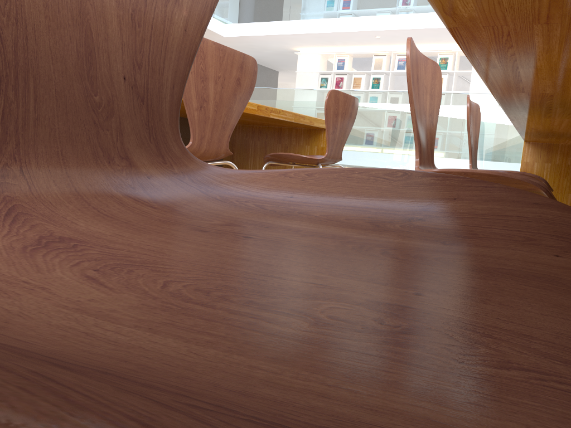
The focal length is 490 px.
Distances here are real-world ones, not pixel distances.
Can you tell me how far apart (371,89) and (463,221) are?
891cm

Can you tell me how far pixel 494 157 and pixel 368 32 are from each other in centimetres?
558

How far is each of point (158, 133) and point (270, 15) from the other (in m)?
8.78

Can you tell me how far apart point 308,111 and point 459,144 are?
0.92 m

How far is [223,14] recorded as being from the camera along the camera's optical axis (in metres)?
8.88

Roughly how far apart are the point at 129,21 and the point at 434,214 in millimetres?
232

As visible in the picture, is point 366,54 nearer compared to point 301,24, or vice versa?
point 301,24

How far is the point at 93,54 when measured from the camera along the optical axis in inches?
11.4

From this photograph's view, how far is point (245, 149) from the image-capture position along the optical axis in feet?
10.3

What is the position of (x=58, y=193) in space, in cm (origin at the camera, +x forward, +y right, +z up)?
(25, -11, 1)

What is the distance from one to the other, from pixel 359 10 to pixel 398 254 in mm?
8229

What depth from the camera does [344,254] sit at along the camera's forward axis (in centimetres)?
22

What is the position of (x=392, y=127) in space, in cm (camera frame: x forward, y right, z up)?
(286, 62, 50)

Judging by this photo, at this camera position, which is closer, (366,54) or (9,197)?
(9,197)

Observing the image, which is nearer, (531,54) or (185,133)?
(531,54)

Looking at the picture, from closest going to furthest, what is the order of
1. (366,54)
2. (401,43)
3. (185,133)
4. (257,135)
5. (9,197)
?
(9,197), (185,133), (257,135), (401,43), (366,54)

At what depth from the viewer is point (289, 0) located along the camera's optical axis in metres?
8.27

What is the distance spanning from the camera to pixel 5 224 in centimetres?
20

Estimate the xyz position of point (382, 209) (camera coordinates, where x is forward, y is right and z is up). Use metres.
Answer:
(0.34, 0.07, 0.00)

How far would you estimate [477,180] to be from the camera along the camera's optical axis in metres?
0.36

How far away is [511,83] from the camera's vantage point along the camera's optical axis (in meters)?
0.86

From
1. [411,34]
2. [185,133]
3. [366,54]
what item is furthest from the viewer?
[366,54]

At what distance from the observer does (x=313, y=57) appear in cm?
932
